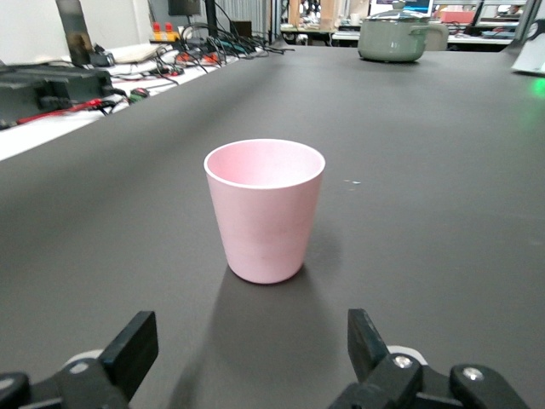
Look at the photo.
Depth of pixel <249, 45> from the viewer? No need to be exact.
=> 1.44 m
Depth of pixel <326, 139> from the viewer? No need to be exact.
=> 0.49 m
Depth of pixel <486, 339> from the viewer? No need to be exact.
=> 0.19 m
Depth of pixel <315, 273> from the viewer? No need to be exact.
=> 0.24 m
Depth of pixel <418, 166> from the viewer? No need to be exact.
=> 0.41 m
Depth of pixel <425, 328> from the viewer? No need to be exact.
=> 0.20 m
